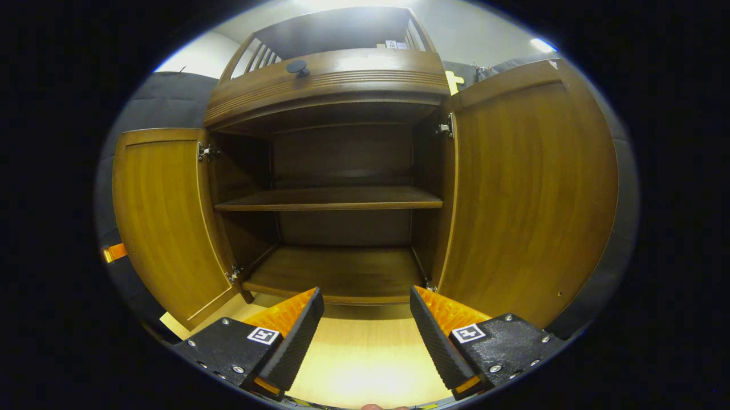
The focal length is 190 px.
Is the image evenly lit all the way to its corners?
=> No, the corners are black.
Is the camera more than 20 cm away from the point at x=332, y=344? Yes or no?
=> yes
In this picture, how far from the camera is the brown wooden shoe cabinet at x=342, y=74 in cm?
=> 23.7
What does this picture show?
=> A fisheye view of an empty brown wooden cabinet with both doors open, with two gripper fingers reaching in from the bottom of the frame.
